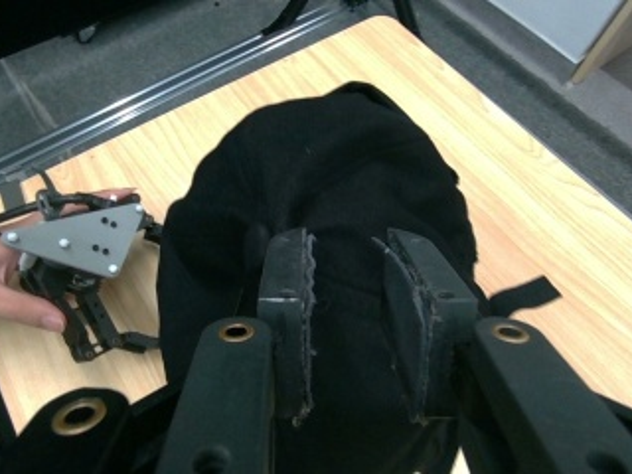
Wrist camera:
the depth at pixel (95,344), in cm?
34 cm
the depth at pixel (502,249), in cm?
44 cm
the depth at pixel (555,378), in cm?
6 cm
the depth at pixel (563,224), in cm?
46 cm
